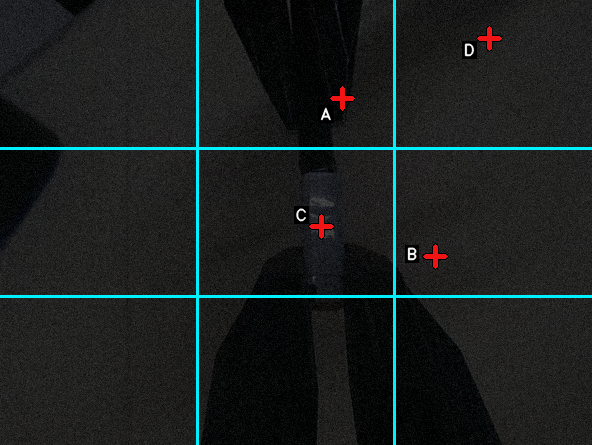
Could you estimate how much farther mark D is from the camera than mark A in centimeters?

10.5 cm

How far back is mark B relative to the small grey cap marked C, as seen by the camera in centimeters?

7.9 cm

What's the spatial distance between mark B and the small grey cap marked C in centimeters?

9.5 cm

